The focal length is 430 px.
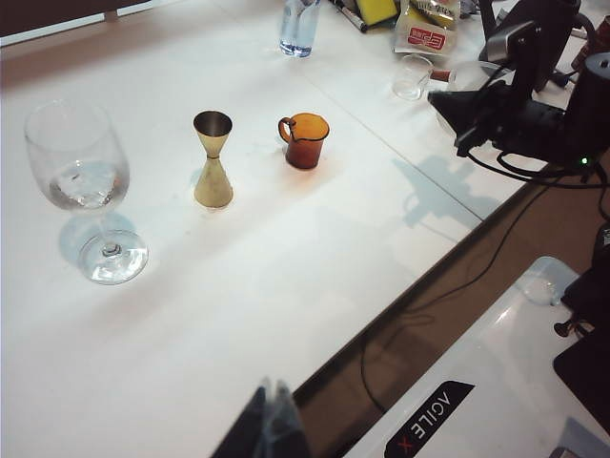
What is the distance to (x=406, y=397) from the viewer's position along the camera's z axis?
0.479m

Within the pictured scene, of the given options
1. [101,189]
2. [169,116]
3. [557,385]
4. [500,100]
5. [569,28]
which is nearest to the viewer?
[101,189]

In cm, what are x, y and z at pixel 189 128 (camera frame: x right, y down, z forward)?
(-18.9, -15.5, 66.2)

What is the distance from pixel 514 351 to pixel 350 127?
417 millimetres

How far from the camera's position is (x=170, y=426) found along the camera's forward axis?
1.388ft

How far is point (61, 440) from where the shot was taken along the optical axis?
40.1cm

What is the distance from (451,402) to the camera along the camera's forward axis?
1.586 feet

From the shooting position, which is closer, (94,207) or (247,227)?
(94,207)

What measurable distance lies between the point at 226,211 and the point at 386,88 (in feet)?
1.357

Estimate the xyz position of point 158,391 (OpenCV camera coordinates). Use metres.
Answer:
(-0.156, 0.163, 0.439)

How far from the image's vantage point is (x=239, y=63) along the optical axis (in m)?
0.776

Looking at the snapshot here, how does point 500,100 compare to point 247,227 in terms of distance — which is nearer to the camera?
point 500,100

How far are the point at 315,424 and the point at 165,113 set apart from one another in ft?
2.802

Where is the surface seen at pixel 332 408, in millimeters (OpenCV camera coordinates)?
(51, 476, 1156)

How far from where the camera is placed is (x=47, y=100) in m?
0.646

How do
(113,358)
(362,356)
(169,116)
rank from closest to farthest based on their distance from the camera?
(113,358), (169,116), (362,356)

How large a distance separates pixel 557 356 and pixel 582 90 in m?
0.321

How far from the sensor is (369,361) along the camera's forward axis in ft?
4.096

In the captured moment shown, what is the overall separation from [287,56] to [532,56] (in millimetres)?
478

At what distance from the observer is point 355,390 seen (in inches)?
46.92

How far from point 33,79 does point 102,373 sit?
48.9cm

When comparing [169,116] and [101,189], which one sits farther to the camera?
[169,116]

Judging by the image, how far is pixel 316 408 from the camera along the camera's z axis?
1.151 meters
